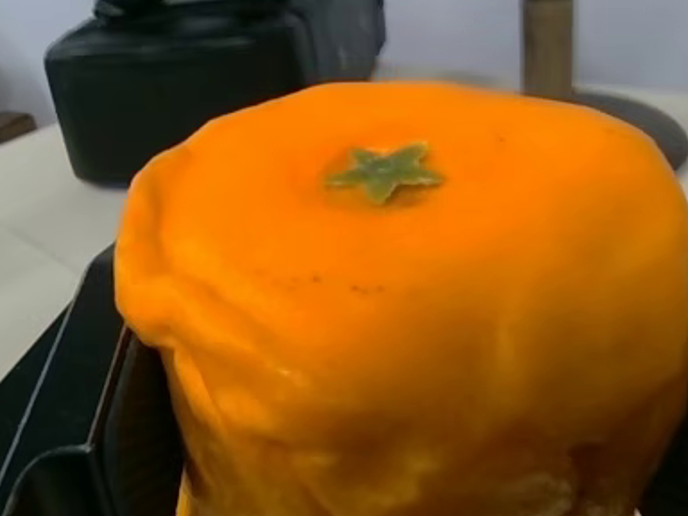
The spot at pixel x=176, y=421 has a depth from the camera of 7.2 cm.
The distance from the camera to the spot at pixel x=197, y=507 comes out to 7.5 cm.
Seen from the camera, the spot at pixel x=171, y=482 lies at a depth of 7.2 cm.
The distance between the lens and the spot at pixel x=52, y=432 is 5.8 cm.
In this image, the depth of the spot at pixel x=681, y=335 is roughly 6.5 cm.
